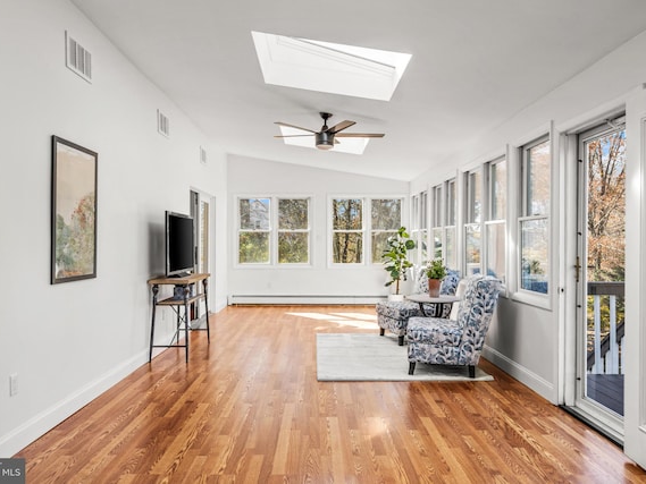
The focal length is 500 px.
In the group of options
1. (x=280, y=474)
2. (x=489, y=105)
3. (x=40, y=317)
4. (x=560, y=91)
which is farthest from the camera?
(x=489, y=105)

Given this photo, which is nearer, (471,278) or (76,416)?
(76,416)

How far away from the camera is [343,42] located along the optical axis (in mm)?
3679

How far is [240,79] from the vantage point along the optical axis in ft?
16.1

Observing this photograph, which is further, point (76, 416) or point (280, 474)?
point (76, 416)

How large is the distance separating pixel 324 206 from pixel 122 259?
18.6ft

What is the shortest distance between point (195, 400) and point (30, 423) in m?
1.16

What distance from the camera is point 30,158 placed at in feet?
9.82

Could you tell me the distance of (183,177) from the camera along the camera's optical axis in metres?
6.44

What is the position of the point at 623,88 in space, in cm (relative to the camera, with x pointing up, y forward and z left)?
(93, 309, -183)

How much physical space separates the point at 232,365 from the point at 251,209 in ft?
17.1

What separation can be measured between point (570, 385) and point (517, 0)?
2756 millimetres

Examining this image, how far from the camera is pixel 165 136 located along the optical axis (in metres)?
5.62

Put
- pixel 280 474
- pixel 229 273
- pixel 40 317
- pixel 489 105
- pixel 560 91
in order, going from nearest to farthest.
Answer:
pixel 280 474
pixel 40 317
pixel 560 91
pixel 489 105
pixel 229 273

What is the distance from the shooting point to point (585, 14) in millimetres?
2747

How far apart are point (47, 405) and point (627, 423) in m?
3.55

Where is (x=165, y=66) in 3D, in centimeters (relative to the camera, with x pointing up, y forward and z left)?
(166, 467, 149)

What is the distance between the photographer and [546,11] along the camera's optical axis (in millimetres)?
2785

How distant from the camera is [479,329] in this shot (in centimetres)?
449

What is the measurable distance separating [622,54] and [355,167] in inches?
243

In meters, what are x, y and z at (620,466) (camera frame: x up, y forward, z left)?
(-1.23, 2.78, -1.62)

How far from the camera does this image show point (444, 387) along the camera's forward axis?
4.31 m
